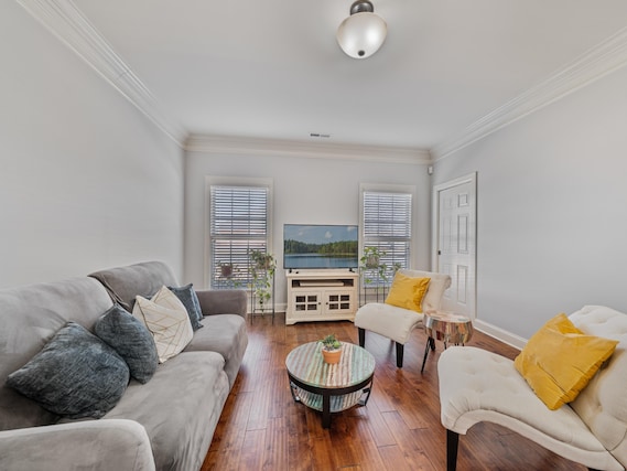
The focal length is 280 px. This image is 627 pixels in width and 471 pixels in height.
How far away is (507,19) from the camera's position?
5.81 feet

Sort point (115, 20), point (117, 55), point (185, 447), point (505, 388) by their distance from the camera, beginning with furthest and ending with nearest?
point (117, 55) > point (115, 20) > point (505, 388) > point (185, 447)

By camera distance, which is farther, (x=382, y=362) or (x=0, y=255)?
(x=382, y=362)

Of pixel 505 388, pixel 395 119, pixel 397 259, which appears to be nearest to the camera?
pixel 505 388

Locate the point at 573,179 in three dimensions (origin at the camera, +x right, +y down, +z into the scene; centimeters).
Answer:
(229, -49, 232)

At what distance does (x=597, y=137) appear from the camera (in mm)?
2131

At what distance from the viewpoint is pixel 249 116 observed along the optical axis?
3.36 m

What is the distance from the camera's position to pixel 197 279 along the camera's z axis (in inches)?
164

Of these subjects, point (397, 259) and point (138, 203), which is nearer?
point (138, 203)

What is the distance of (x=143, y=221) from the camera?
2.95 meters

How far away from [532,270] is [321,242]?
2661mm

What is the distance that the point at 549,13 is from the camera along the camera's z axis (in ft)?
5.61

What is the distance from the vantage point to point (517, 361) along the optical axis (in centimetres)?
165

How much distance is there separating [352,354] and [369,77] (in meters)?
2.39

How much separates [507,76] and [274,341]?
11.6ft

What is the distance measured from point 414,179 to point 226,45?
136 inches

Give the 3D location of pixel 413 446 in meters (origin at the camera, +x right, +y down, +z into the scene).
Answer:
(0.59, 1.24, 1.59)

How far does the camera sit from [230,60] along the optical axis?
2.31 m

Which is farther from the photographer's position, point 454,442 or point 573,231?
point 573,231

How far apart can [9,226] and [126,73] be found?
1636mm

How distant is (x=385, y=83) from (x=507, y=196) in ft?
6.11

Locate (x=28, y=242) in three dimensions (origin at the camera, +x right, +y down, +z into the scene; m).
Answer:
(-1.65, 0.04, 1.67)

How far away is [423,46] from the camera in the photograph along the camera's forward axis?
2058 millimetres
